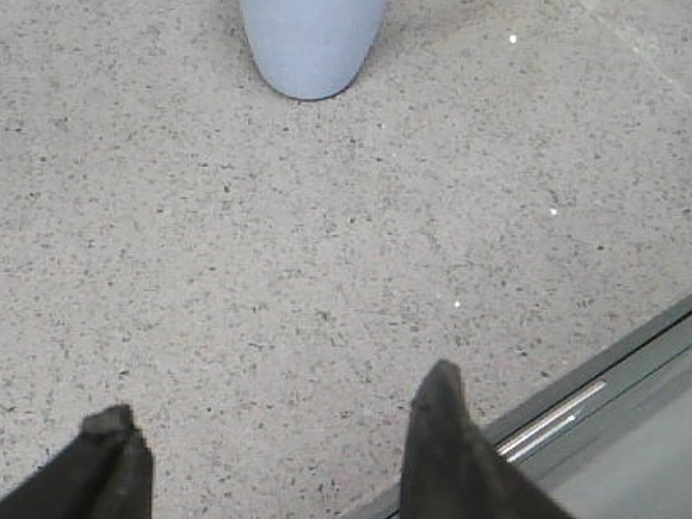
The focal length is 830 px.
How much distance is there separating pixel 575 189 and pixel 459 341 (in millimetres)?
104

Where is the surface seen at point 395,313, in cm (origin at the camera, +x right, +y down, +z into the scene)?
(2.2, 2.4, 36.9)

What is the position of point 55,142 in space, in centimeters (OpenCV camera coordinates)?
(-14.3, -5.8, 40.3)

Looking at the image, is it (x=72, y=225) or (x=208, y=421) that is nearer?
(x=208, y=421)

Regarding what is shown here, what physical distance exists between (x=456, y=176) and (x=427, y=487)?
0.31 m

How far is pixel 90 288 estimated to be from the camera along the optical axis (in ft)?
1.19

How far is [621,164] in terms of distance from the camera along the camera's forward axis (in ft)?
1.39

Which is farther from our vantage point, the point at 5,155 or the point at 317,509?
the point at 5,155

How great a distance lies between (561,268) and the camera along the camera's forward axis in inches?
15.29

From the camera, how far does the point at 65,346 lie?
348 mm

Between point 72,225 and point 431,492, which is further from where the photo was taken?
point 72,225

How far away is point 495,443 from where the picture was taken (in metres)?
0.35

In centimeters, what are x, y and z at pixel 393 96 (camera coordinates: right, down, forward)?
(2.4, -8.4, 43.5)

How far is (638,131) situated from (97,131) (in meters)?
0.27

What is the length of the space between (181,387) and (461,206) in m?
0.16

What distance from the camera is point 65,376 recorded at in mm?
341

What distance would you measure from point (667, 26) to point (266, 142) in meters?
0.23

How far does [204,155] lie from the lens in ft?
1.33

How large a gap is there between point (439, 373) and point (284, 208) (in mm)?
280

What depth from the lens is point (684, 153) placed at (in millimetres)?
429

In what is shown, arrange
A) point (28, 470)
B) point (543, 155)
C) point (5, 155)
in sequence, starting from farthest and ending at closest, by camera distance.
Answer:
point (543, 155) → point (5, 155) → point (28, 470)

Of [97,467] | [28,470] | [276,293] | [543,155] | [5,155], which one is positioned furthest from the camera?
[543,155]

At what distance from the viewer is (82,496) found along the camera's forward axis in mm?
89
